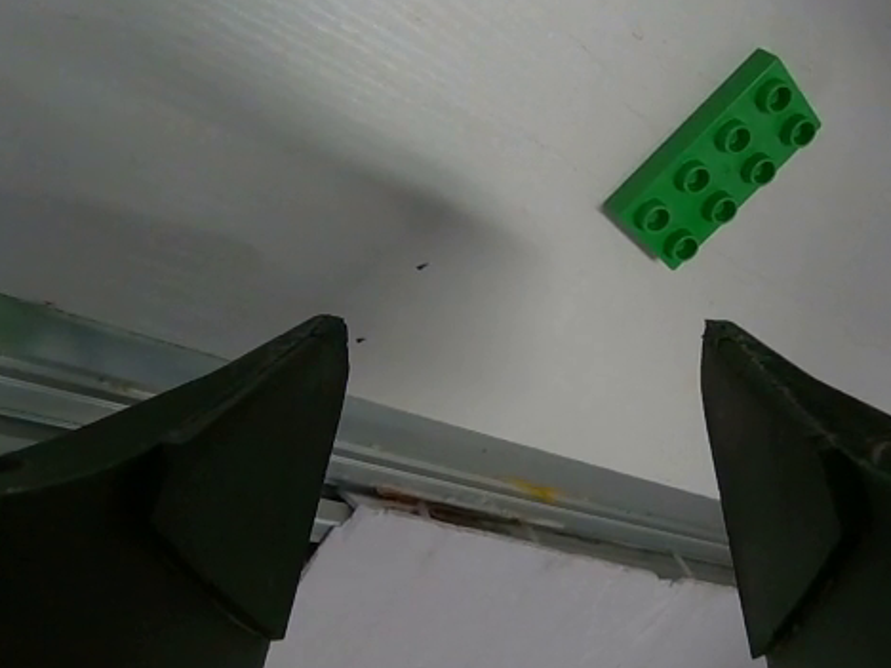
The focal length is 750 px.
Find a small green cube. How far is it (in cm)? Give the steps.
Position in the image: (737, 139)
Edge pixels: (638, 241), (795, 83)
Apparent size = √((795 − 638)² + (241 − 83)²) = 223 px
True size ≈ 6.3 cm
Distance = focal length × true size ÷ apparent size = 750 × 6.3 ÷ 223 = 21.2 cm
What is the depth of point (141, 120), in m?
0.165
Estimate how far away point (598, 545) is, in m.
0.310
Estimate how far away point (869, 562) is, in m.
0.070
